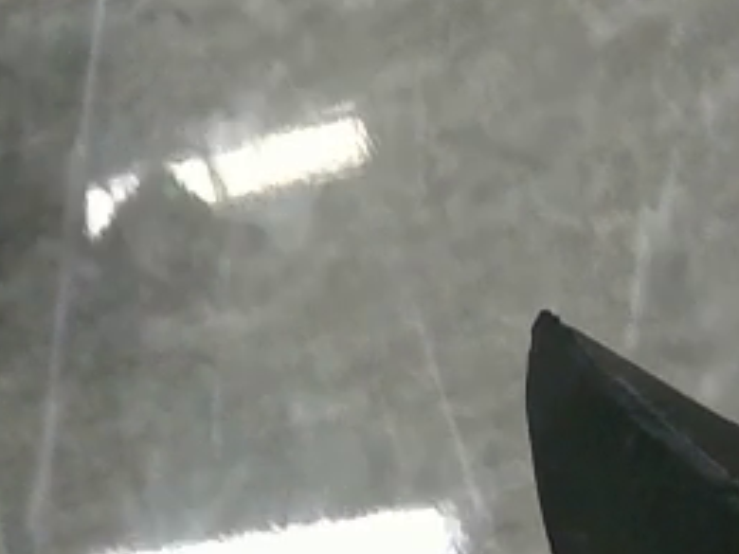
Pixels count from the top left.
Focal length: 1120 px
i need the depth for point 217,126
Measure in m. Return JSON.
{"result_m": 0.446}

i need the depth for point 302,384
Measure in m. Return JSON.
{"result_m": 0.443}

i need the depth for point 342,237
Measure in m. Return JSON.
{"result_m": 0.436}

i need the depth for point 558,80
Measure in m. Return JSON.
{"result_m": 0.413}

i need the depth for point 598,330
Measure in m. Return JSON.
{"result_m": 0.415}

